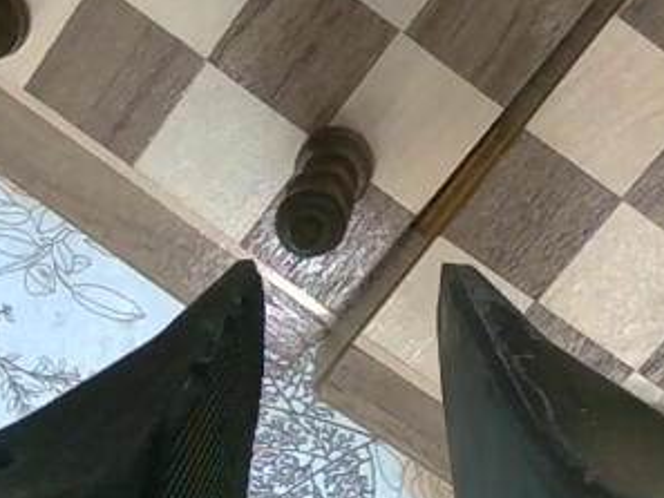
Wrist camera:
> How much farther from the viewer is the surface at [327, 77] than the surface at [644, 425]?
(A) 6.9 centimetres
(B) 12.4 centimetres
B
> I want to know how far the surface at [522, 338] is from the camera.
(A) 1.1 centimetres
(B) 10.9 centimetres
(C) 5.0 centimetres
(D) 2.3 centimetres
B
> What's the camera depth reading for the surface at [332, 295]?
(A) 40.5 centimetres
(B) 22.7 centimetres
B
